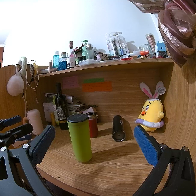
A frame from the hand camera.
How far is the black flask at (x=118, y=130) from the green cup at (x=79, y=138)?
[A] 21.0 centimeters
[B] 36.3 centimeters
A
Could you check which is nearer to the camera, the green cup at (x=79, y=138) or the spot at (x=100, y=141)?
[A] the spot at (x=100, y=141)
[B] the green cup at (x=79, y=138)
B
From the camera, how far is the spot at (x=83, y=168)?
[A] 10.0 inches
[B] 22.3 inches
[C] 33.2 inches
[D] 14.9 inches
A
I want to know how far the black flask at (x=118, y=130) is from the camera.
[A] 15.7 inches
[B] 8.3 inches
A
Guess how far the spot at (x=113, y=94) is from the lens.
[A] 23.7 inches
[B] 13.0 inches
A
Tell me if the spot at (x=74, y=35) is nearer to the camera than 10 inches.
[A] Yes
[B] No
B
